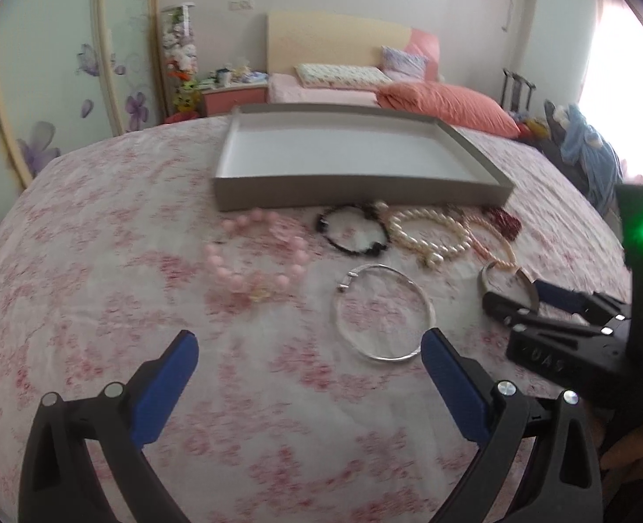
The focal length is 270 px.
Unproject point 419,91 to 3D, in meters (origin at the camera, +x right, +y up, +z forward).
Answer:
(0.479, 0.811, 1.043)

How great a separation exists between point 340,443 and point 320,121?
385 millimetres

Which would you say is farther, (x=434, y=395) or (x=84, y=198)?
(x=84, y=198)

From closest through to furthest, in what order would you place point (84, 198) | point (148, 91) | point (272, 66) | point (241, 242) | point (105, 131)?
point (241, 242), point (84, 198), point (105, 131), point (148, 91), point (272, 66)

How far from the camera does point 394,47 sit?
1.656 meters

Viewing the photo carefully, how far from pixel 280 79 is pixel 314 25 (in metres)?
0.561

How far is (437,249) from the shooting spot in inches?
8.18

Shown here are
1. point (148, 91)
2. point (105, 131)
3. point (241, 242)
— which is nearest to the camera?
point (241, 242)

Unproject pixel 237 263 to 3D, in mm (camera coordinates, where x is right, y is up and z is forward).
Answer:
(-61, -1, 189)

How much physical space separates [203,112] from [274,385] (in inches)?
82.84

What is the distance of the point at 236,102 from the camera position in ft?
5.234

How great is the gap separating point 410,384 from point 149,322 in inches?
6.70

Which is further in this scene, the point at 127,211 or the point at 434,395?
the point at 127,211

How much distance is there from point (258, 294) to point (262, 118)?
287 mm

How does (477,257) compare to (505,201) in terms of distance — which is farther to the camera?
(505,201)

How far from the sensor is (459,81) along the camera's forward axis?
2.005m

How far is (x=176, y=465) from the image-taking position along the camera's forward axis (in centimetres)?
9.6

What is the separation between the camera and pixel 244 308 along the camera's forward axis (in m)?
0.166

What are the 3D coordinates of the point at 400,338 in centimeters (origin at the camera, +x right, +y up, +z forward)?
(5.0, -4.9, 16.1)

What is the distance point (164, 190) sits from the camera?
0.789ft

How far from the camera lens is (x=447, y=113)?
101.8 cm

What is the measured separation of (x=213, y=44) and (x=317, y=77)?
0.918m

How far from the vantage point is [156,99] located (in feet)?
4.951
